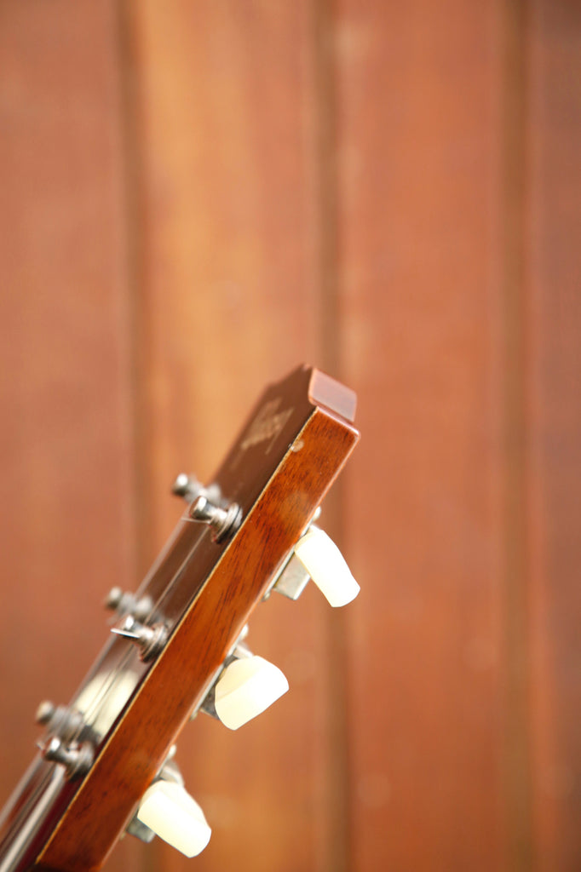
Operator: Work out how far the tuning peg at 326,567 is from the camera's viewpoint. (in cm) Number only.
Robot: 21.2
